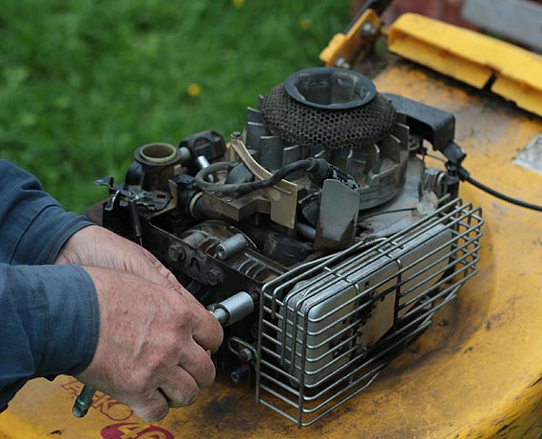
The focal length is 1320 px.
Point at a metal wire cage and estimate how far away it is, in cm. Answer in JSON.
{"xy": [358, 311], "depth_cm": 114.6}
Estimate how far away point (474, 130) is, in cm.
148.8
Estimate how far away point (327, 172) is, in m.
1.157
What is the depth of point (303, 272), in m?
1.155
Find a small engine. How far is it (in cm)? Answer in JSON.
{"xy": [308, 233], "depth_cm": 118.8}
